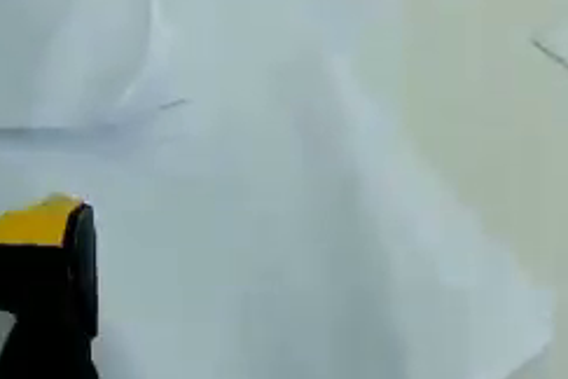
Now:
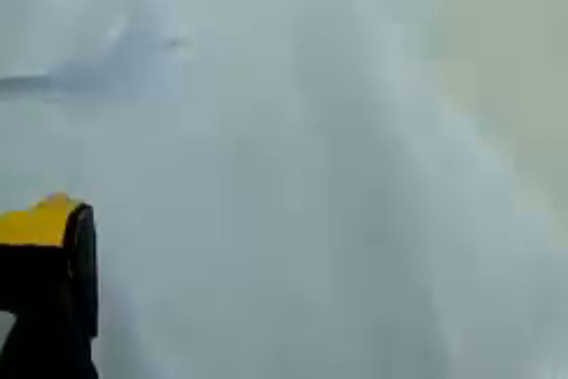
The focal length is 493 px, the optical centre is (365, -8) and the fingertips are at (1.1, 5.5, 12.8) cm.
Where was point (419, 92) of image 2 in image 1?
[384, 151]
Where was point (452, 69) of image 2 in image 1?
[412, 132]
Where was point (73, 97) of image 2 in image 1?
[74, 145]
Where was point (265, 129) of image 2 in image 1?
[250, 179]
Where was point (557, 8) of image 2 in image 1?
[511, 80]
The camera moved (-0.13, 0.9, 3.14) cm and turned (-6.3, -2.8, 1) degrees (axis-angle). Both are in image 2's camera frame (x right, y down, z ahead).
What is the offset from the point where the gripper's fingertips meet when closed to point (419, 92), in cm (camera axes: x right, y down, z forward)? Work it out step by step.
In image 1: (384, 151)
Lens distortion: small
With the camera's turn undone = (384, 151) rotated by (6.3, 2.8, -1) degrees = (410, 93)
Disparity in x = 410 - 419 = -9 px, too small to triangulate
Depth: about 19.5 cm
Right of the camera = (x - centre x) * depth / focal length = (419 - 365) * 19.5 / 493 = 2.1 cm
Down from the camera = (y - centre y) * depth / focal length = (92 - (-8)) * 19.5 / 493 = 4.0 cm
From the fingertips = (right, down, depth) - fingertips = (2.1, 4.0, 19.5) - (1.1, 5.5, 12.8) = (1.0, -1.5, 6.7) cm
Between the fingers? no
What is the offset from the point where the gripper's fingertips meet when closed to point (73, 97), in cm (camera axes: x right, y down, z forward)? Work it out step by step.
In image 1: (74, 145)
Lens distortion: too large to triangulate
Depth: about 17.9 cm
Right of the camera: about -12.3 cm
Down from the camera: about 4.4 cm
From the fingertips = (right, down, depth) - fingertips = (-12.3, 4.4, 17.9) - (1.1, 5.5, 12.8) = (-13.4, -1.1, 5.1) cm
Between the fingers? no
